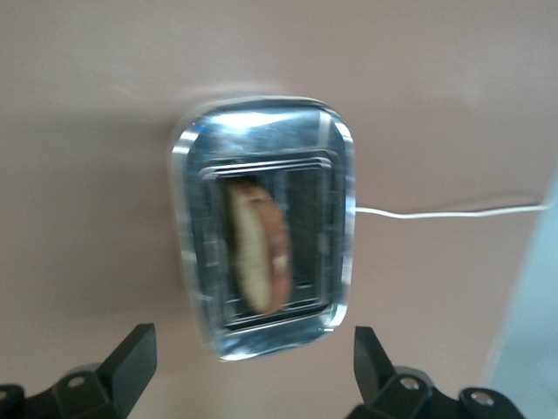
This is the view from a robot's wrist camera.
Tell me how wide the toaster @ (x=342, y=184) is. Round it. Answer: 0.16 m
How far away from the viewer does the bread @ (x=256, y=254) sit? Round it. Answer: 0.27 m
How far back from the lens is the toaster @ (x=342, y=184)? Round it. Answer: 0.30 m
